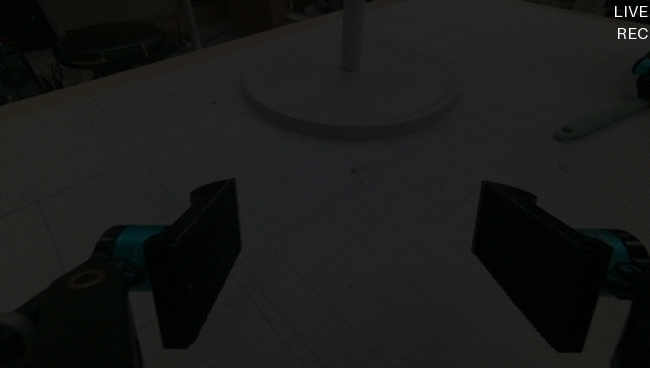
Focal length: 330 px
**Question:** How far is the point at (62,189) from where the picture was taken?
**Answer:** It's roughly 0.220 m from the lens.

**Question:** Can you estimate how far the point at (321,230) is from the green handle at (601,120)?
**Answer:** 0.260 m or so.

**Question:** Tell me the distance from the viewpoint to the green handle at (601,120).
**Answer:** Its depth is about 0.275 m.

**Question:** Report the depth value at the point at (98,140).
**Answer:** The point at (98,140) sits about 0.262 m away.

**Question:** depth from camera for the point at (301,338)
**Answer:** Close to 0.147 m.

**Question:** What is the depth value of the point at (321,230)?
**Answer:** That's 0.194 m.

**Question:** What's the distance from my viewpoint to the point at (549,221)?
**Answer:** The camera is 0.074 m from the point at (549,221).

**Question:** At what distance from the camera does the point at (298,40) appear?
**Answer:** Approximately 0.388 m.

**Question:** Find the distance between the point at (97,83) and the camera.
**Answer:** I'd estimate 0.342 m.

